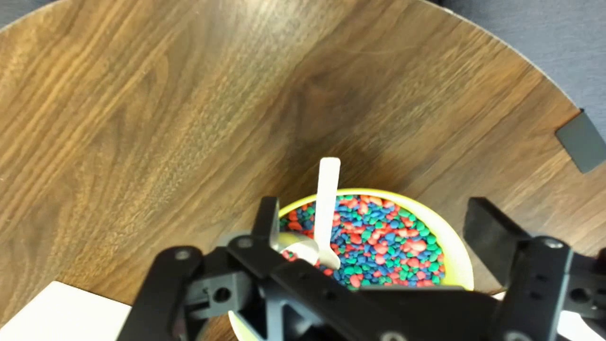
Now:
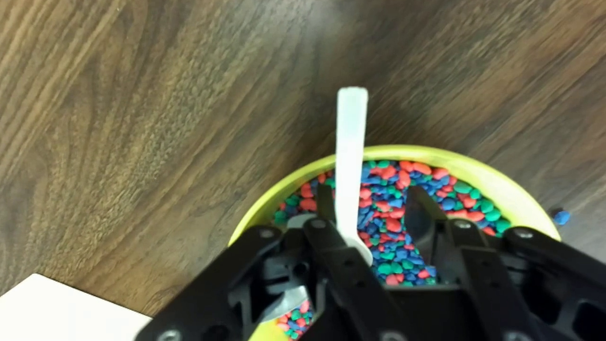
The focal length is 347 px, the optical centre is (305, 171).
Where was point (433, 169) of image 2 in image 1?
[384, 201]
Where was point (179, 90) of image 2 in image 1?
[191, 134]
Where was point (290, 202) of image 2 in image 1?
[280, 224]
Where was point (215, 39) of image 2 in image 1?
[222, 97]
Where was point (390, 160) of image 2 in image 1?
[354, 194]
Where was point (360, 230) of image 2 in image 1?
[332, 242]
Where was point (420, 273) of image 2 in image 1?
[375, 273]
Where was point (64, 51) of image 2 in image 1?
[95, 102]
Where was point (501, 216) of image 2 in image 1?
[429, 232]
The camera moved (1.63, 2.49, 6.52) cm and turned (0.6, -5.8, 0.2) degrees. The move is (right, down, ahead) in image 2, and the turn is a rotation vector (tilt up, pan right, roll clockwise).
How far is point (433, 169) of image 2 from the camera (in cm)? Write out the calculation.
Same point in image 1: (384, 201)
Lens distortion: small
Corrected for the turn = (384, 201) rotated by (-0.6, 5.8, -0.2) degrees = (422, 205)
Shift in y = 205 - 169 = 36 px
Pixels from centre = 205 - 171 = 34 px
Depth = (focal length * move down - pixels from centre * move ahead) / shift = (347 * 2.49 - 34 * 6.52) / 36 = (864.03 - 221.68) / 36 = 642.35 / 36 = 17.8 cm
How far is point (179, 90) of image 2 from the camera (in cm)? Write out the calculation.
Same point in image 1: (191, 134)
Lens distortion: small
Corrected for the turn = (191, 134) rotated by (-0.6, 5.8, -0.2) degrees = (229, 139)
Shift in x = 229 - 179 = 50 px
Pixels from centre = 229 - 305 = -76 px
Depth = (focal length * move right - pixels from centre * move ahead) / shift = (347 * 1.63 - (-76) * 6.52) / 50 = (565.61 - (-495.52)) / 50 = 1061.13 / 50 = 21.2 cm
